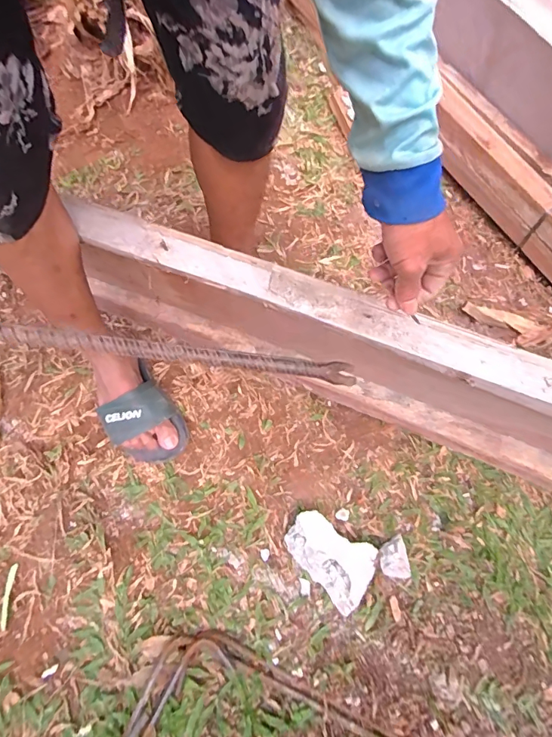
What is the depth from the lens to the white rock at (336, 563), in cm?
69.4
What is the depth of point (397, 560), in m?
0.694
